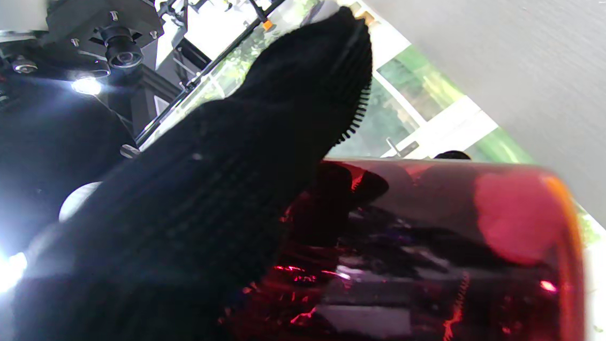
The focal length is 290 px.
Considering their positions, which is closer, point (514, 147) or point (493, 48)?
point (493, 48)

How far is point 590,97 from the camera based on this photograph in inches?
10.28

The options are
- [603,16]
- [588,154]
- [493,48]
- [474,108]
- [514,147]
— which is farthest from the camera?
[474,108]

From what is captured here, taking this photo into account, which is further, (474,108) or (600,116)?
(474,108)

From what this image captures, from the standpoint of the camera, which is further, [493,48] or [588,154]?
[493,48]

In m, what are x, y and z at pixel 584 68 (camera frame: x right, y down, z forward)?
(0.241, -0.087, 0.249)

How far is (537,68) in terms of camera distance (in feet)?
1.00

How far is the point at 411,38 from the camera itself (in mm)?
601

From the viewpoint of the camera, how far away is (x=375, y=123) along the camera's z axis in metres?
0.62

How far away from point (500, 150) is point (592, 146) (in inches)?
6.92

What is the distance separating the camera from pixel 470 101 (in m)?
0.52

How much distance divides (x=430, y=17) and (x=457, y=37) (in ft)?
0.21

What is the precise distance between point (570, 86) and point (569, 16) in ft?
0.25

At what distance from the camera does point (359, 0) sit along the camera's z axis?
0.79m

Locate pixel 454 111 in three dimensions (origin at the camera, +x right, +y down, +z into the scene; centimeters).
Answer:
(27.6, -10.7, 53.5)

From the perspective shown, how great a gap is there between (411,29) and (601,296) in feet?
1.66

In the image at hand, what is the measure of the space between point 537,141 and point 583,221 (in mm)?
128

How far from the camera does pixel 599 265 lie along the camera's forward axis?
366mm

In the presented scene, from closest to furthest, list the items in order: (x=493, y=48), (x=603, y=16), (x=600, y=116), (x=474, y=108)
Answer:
(x=603, y=16)
(x=600, y=116)
(x=493, y=48)
(x=474, y=108)

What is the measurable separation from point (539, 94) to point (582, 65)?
0.272 ft

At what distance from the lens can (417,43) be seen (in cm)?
58.6

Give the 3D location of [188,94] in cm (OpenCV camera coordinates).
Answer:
(-42.8, -28.2, 110.0)

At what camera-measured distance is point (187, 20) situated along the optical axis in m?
1.70
